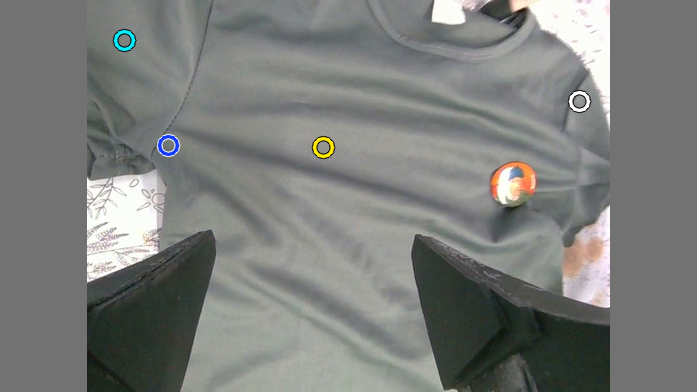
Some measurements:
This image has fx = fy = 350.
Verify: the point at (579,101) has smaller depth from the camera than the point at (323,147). no
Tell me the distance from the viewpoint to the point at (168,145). 0.219m
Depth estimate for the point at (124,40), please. 0.204m
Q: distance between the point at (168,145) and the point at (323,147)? 0.109m
